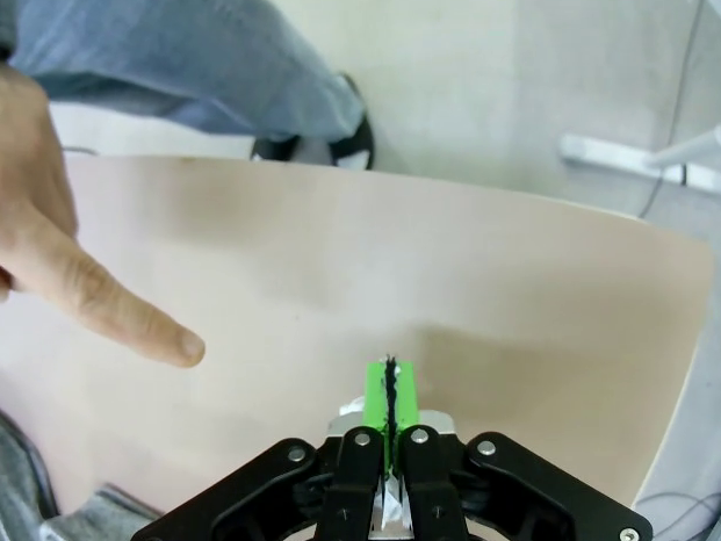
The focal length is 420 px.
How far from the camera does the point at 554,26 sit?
0.914 metres

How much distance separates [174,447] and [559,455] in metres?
0.223

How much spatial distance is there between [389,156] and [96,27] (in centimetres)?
84.7

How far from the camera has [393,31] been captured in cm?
104.2

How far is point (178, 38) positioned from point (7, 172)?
0.381 m

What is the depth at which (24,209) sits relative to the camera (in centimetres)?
10.5

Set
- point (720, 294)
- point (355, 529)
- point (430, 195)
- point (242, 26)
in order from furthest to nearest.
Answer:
point (720, 294) → point (242, 26) → point (430, 195) → point (355, 529)

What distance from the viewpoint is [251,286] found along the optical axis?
0.683 ft

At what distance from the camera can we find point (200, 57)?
0.449 meters

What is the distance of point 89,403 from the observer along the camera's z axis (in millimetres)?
261

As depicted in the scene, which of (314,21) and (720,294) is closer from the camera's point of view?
(720,294)

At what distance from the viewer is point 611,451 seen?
6.51 inches

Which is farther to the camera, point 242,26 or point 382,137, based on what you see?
point 382,137

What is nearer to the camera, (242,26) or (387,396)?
(387,396)

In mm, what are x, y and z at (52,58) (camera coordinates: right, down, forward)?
(-296, -208, 297)

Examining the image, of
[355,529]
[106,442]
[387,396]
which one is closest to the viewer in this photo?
[355,529]

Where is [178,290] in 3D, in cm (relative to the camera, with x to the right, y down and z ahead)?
(-10.1, 1.1, 22.2)

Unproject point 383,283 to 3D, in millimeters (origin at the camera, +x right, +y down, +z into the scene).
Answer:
(10, 6, 189)

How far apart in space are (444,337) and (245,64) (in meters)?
0.502

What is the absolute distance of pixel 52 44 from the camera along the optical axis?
0.279 metres

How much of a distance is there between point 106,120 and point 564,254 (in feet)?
5.576

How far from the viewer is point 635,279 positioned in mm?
157

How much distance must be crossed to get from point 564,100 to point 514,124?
15.2 cm
